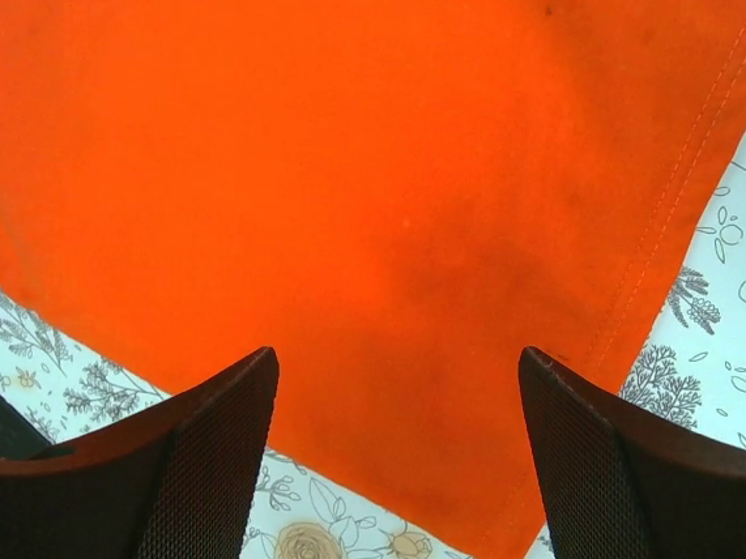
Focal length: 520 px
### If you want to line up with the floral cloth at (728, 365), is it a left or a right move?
From what I can see, right.

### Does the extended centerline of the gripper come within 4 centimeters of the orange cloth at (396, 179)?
yes

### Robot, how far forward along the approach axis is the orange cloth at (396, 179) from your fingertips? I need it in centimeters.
Roughly 10.4 centimeters.

